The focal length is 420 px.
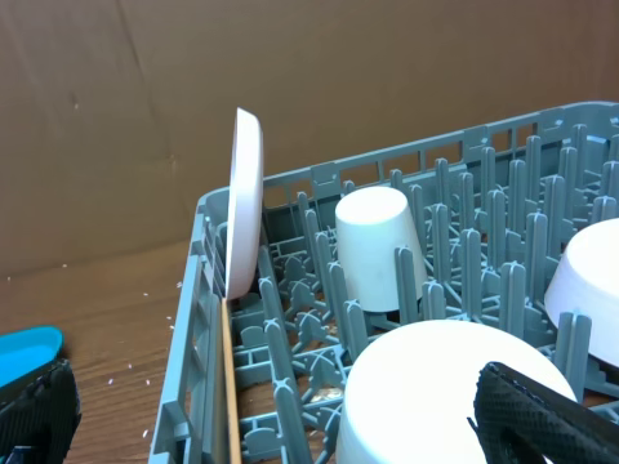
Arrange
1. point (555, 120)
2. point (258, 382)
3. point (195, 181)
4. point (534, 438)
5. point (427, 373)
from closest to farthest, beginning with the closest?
point (534, 438) < point (427, 373) < point (258, 382) < point (555, 120) < point (195, 181)

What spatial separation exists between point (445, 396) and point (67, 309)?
0.489 metres

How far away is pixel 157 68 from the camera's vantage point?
1.726 feet

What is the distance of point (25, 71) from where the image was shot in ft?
1.670

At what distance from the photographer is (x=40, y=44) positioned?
498mm

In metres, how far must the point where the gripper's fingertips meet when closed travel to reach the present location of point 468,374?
0.137

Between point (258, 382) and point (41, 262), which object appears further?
point (41, 262)

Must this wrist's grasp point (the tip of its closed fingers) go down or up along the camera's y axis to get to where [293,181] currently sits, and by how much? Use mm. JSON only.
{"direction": "up", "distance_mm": 95}

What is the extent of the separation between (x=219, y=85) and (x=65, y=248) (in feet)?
1.153

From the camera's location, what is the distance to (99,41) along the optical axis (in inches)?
19.89

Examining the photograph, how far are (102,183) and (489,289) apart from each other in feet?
1.693

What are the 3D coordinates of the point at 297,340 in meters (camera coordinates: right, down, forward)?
(-0.012, 0.096, 0.370)

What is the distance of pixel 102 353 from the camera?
16.41 inches

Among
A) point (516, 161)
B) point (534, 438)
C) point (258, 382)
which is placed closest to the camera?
point (534, 438)

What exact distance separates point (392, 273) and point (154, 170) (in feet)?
1.317

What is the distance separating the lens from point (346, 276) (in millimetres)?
349

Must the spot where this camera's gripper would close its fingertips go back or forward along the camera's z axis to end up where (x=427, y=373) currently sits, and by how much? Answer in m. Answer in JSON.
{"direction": "forward", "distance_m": 0.109}

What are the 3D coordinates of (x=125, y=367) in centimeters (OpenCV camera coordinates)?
(-17.8, 13.1, 38.9)

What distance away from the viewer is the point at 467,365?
0.204m

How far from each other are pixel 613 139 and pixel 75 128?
25.97 inches

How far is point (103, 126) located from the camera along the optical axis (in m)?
0.550

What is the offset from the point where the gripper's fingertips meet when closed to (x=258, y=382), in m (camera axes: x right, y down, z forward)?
(-0.034, 0.089, 0.246)

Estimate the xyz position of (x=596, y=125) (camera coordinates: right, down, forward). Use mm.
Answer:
(335, -125, 515)

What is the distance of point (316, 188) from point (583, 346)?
1.039ft

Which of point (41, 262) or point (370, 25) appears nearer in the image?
point (370, 25)

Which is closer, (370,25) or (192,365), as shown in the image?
(192,365)

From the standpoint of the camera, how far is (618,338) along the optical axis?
0.798 feet
